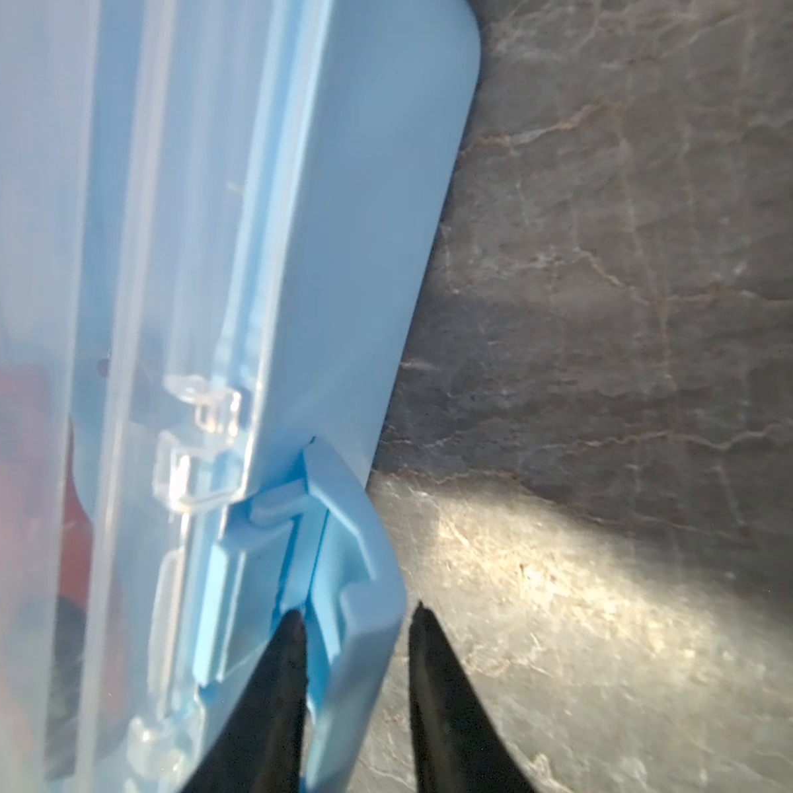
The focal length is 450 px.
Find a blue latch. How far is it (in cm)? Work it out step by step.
Location: (286, 566)
Endpoints: (207, 579), (395, 643)
Span in pixels = sqrt((395 - 207)^2 + (643 - 579)^2) = 199 px
Actual span ≈ 3.8 cm
Distance from the camera = focal length * actual span / span in pixels = 450 * 3.8 / 199 = 8.6 cm
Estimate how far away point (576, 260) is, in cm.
10.6
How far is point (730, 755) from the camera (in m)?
0.102
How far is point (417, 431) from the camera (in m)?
0.136
